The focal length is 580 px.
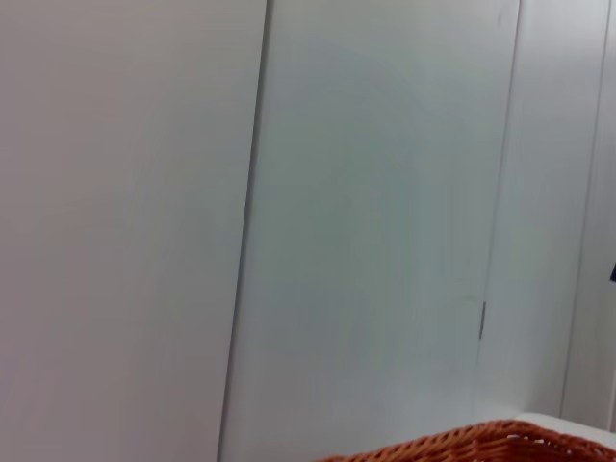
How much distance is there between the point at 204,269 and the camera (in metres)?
0.318

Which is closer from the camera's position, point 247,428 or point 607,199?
point 247,428

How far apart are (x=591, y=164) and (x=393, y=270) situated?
0.573 meters

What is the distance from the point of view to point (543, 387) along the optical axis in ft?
2.763

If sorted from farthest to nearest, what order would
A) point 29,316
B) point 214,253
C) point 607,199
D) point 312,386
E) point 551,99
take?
point 607,199, point 551,99, point 312,386, point 214,253, point 29,316

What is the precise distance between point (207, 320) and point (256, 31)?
0.165 m

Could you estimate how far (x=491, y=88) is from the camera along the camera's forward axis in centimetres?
59.6

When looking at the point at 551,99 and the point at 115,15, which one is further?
the point at 551,99

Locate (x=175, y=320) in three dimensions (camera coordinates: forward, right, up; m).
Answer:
(0.307, -0.066, -0.046)

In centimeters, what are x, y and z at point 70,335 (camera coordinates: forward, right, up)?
(26.3, -10.3, -4.5)

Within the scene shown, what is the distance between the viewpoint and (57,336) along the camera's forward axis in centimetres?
25.8

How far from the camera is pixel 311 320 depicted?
1.336 feet

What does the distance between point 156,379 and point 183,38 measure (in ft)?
0.570

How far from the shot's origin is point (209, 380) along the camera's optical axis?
1.104 feet

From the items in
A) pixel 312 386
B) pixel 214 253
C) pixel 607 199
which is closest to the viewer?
pixel 214 253

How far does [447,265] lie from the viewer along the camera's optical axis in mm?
567

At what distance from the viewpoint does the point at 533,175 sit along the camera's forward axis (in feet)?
2.375

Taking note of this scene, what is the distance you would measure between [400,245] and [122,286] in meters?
0.272

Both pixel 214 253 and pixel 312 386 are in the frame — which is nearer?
pixel 214 253

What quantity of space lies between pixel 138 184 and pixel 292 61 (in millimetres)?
135

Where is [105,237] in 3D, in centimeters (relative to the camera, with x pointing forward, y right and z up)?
(27.1, -9.0, -0.2)

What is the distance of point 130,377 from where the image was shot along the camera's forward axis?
0.953ft

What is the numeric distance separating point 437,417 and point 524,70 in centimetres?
38.7
